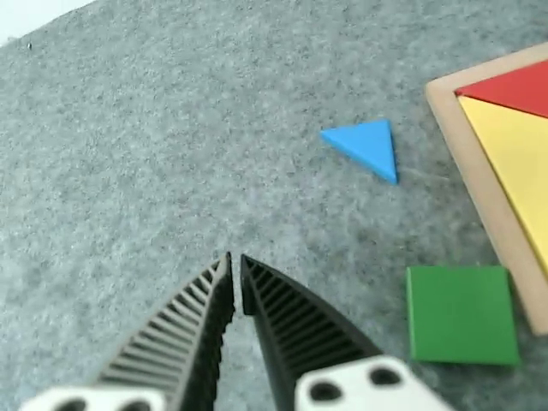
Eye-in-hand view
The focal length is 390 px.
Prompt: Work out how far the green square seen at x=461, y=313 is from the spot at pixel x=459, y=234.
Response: about 37 mm

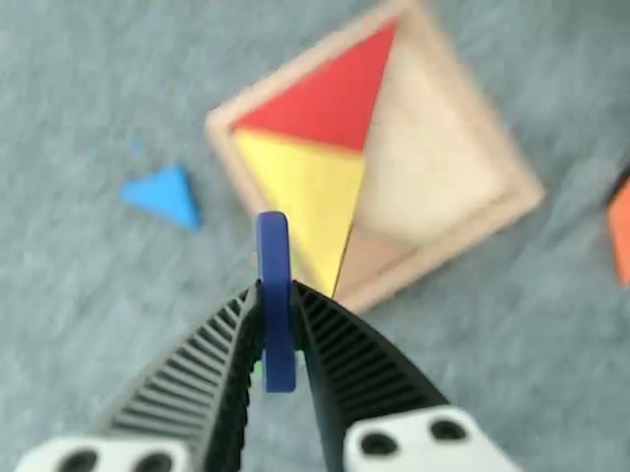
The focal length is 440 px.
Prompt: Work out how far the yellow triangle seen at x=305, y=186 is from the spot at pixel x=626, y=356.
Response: about 163 mm

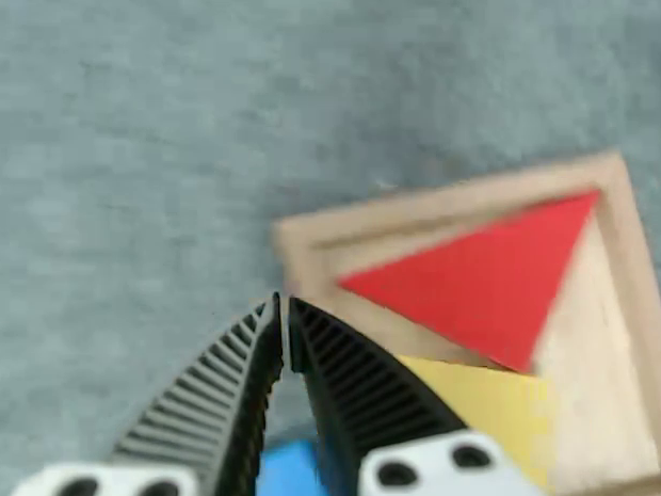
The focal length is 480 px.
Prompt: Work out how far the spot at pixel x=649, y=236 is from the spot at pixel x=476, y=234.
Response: about 57 mm

